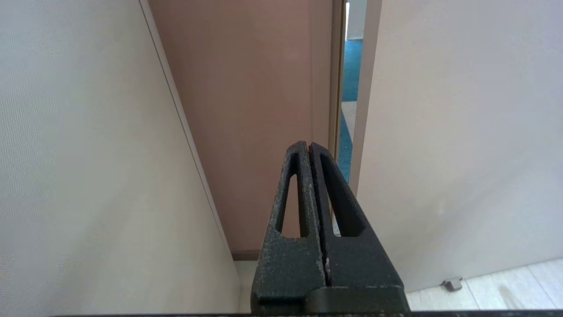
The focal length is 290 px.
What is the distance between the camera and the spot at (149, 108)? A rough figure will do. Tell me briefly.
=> The distance from the camera to the spot at (149, 108) is 47 centimetres.
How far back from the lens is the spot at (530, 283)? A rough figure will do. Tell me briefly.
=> Along the camera's viewing axis, the spot at (530, 283) is 80 centimetres out.
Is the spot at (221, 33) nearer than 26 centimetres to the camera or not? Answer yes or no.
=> No
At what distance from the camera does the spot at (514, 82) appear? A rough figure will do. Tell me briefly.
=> The spot at (514, 82) lies at roughly 42 centimetres from the camera.
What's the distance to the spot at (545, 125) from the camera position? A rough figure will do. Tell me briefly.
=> The camera is separated from the spot at (545, 125) by 49 centimetres.
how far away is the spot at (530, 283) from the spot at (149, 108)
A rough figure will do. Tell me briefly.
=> The estimated distance from the spot at (530, 283) to the spot at (149, 108) is 106 centimetres.
